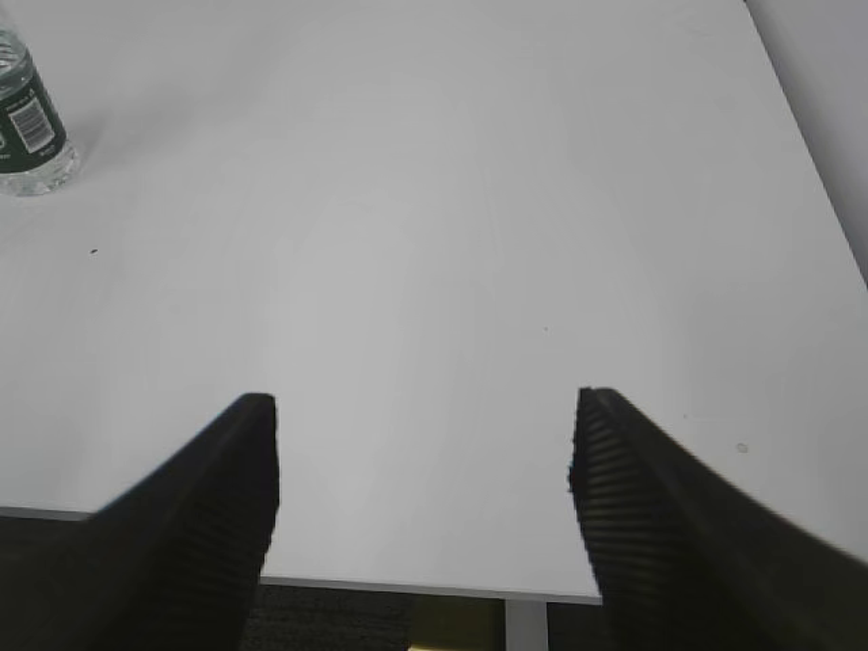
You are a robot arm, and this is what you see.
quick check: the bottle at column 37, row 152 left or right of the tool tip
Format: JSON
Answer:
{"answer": "left"}
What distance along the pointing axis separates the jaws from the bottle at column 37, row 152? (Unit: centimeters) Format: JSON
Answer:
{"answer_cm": 33.5}
